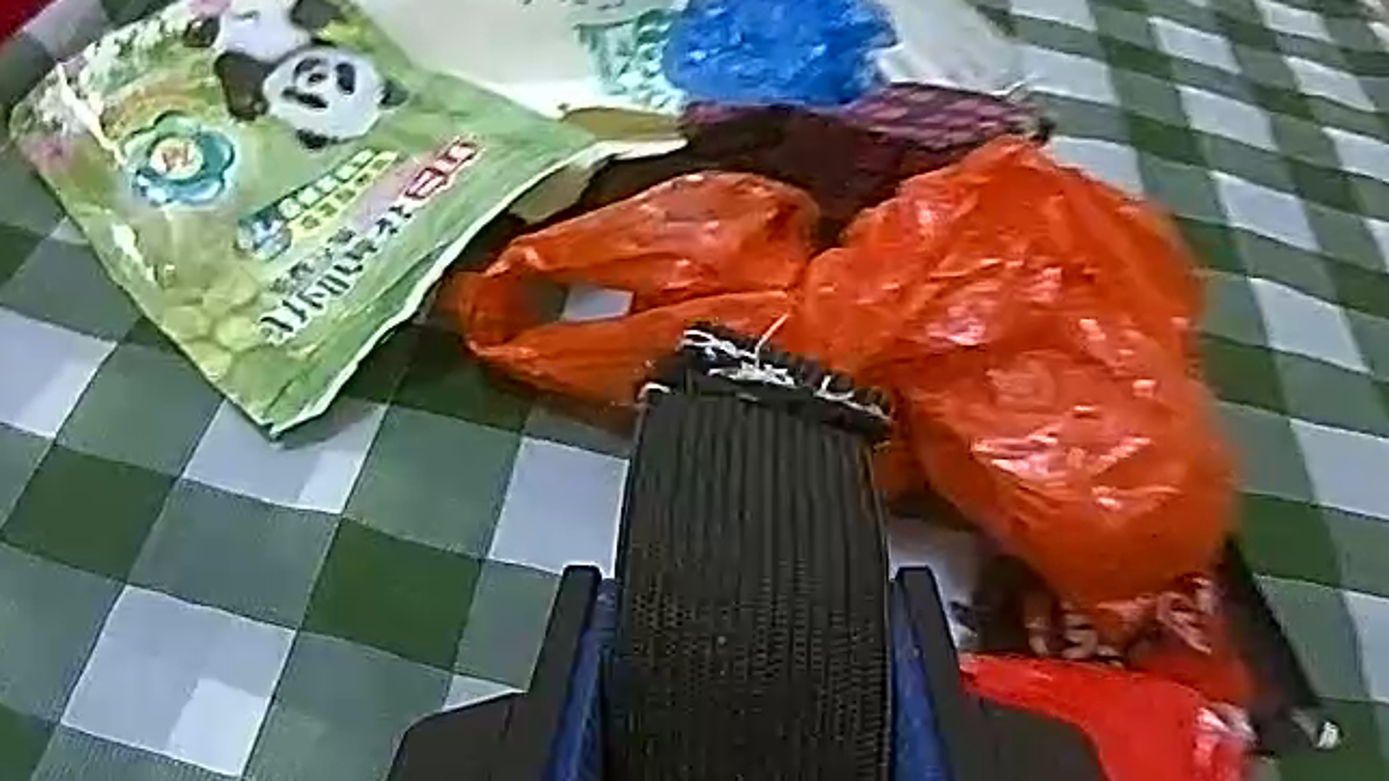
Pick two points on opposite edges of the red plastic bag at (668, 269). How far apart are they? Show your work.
Real span ≈ 7.2 cm
Edges: (488, 363), (810, 197)
Span in pixels = √((810 - 488)² + (363 - 197)²) = 362 px
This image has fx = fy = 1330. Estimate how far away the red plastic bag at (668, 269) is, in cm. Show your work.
Distance from the camera = focal length × real span / span in pixels = 1330 × 7.2 / 362 = 26.5 cm
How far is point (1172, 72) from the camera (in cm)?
46.0
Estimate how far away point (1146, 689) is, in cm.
20.3
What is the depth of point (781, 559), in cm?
11.3
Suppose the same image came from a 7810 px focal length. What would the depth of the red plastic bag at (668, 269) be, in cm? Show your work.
Distance from the camera = focal length × real span / span in pixels = 7810 × 7.2 / 362 = 155.3 cm
